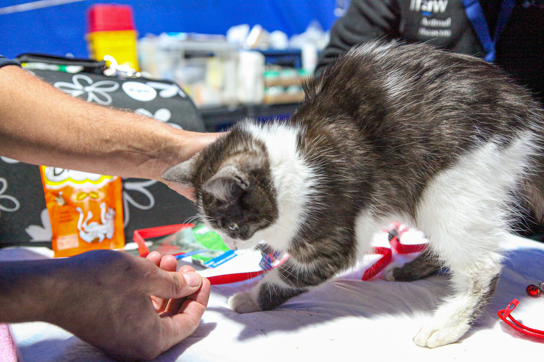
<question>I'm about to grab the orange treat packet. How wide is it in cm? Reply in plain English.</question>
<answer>10 cm wide.</answer>
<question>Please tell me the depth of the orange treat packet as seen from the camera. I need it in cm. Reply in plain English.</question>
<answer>It's 59 cm away.</answer>
